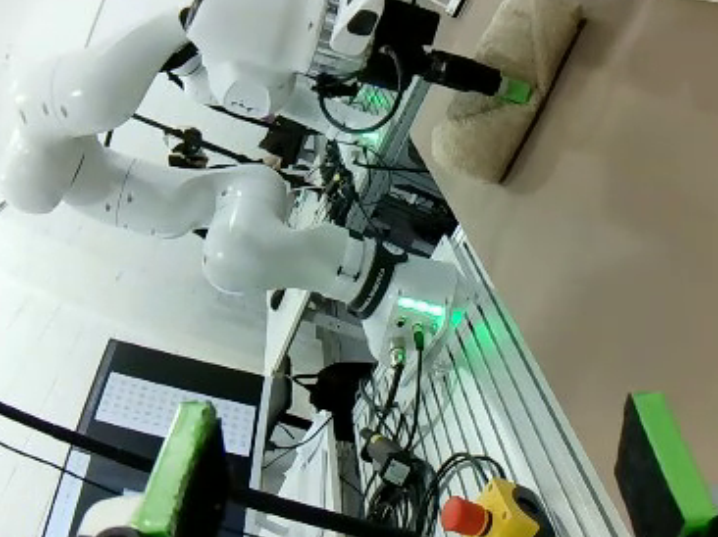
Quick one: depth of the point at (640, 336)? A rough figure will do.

17 in

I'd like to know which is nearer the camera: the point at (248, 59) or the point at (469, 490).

the point at (248, 59)

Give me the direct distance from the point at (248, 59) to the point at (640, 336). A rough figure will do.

17 in

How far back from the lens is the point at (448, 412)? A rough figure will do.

40 in

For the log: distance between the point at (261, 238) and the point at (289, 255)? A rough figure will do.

2 in

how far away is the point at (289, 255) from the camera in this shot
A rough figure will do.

41 in

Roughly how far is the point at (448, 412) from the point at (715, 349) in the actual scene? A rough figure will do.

26 in

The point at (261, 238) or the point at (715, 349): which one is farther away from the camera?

the point at (261, 238)

